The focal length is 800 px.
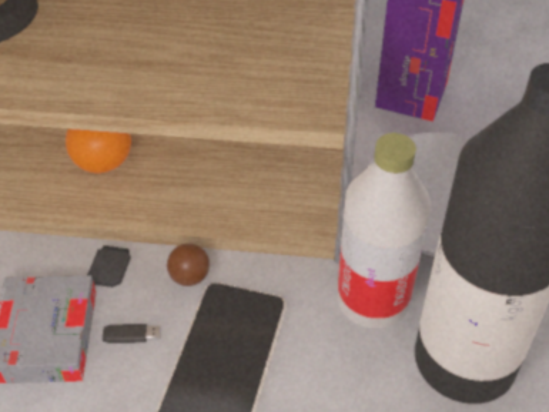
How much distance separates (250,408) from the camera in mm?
657

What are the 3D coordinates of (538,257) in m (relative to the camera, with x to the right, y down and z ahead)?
(0.170, 0.033, 0.518)

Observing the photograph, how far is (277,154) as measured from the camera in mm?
834

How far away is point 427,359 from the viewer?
66.3cm

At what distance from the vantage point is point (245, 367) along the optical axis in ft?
2.237

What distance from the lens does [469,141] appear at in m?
0.528

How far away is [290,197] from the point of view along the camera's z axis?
31.29 inches

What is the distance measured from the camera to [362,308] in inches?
27.46

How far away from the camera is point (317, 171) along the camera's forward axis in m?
0.817

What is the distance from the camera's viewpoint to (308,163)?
82.5cm
